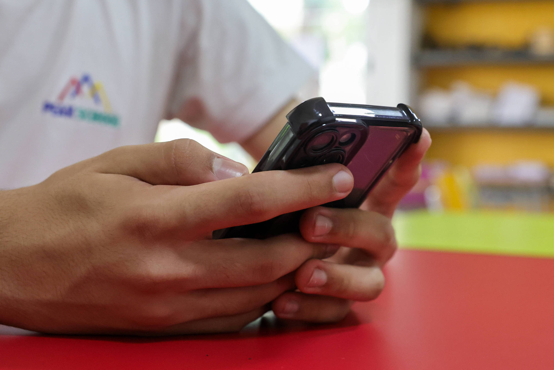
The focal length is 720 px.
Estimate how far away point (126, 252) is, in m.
0.389
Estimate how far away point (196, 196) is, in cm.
37.3
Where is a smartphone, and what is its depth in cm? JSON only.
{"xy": [335, 144], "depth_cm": 39.1}
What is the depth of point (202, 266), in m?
0.393
